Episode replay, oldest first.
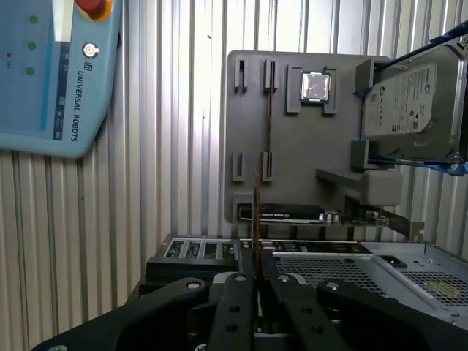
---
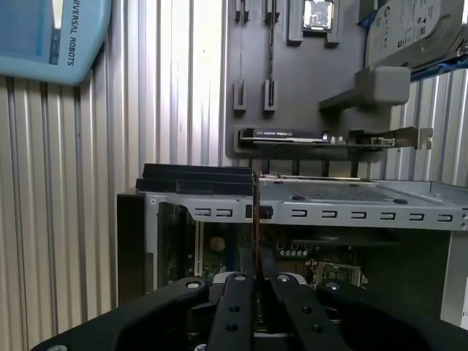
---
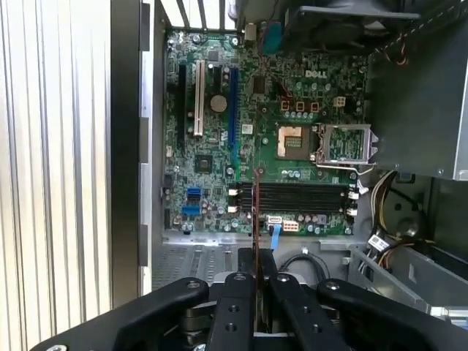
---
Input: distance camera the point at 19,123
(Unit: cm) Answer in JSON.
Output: {"answer_cm": 35.7}
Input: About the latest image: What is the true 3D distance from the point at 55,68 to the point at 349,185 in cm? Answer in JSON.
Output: {"answer_cm": 39.3}
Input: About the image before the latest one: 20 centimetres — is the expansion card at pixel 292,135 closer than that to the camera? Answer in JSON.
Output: {"answer": false}
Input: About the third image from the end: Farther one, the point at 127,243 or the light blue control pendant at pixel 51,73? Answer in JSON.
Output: {"answer": "point at 127,243"}
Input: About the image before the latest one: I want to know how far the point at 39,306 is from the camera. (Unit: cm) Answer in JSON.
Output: {"answer_cm": 38.5}
